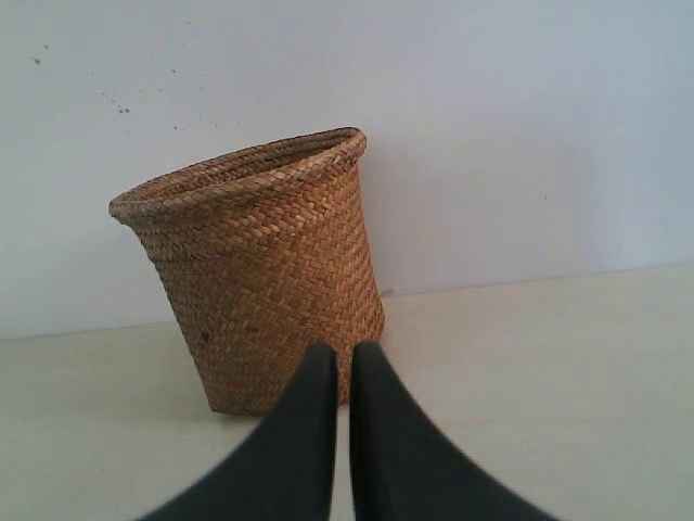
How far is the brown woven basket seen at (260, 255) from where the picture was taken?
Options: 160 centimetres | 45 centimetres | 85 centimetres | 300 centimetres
45 centimetres
